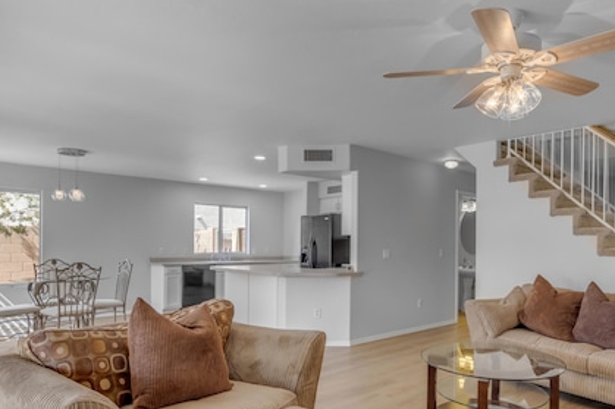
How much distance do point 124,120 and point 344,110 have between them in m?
2.17

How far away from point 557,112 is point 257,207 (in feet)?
22.3

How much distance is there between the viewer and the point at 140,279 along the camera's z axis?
817 cm

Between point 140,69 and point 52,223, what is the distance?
16.9 ft

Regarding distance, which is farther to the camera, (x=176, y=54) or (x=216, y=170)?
(x=216, y=170)

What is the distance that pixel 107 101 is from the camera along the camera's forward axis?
4046 mm

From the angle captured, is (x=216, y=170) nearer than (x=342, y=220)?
No

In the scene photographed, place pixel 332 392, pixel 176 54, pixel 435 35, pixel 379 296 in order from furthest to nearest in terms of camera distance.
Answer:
pixel 379 296 > pixel 332 392 > pixel 176 54 > pixel 435 35

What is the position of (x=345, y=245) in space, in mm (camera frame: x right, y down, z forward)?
(504, 529, 5577)

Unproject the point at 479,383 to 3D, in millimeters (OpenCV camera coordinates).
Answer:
(981, 1024, 2364)

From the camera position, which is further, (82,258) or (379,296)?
(82,258)

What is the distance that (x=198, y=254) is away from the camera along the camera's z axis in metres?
8.91

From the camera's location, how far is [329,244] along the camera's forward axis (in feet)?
18.6

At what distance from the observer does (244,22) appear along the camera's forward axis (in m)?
2.49

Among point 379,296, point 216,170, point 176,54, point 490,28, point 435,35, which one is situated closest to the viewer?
point 490,28

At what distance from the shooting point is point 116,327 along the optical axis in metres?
2.46

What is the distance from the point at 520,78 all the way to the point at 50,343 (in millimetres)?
2616

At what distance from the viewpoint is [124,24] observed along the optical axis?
2.61 metres

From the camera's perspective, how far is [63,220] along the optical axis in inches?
298

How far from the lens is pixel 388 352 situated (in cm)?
476

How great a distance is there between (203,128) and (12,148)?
2863 millimetres

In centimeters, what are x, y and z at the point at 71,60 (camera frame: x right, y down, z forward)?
(-147, -90, 317)

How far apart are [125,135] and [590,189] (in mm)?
5117
